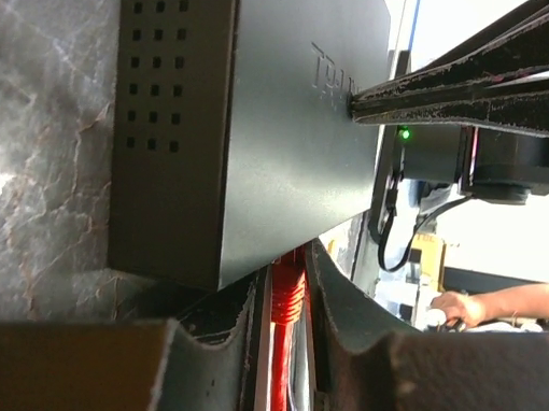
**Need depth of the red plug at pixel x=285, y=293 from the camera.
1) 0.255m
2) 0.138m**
2

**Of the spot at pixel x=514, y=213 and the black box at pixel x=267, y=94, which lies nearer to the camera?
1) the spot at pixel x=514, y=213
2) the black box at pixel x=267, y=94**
2

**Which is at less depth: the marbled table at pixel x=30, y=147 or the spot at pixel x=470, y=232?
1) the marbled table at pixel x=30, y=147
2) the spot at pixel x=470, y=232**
1

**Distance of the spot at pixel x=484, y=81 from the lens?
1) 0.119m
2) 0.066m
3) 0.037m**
1

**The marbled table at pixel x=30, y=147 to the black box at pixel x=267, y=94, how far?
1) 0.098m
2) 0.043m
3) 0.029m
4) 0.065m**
2

